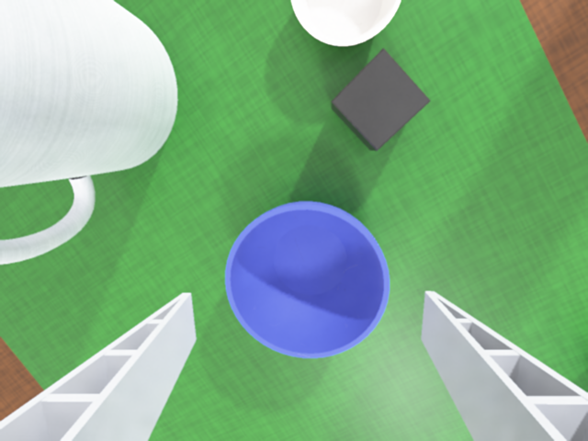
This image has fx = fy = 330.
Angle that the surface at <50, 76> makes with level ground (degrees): 90
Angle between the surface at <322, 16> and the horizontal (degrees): 0
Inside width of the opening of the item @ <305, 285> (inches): 3
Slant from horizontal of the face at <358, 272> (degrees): 49
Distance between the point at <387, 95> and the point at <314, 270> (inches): 4
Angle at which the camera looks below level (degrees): 76
